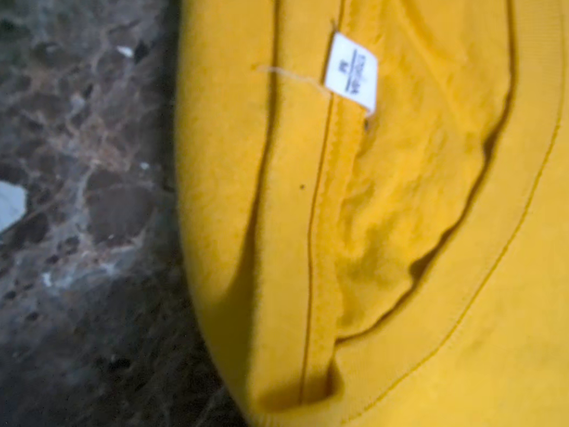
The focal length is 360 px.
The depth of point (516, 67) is 11 centimeters.
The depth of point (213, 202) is 9 centimeters.
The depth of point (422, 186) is 10 centimeters.
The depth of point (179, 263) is 9 centimeters.
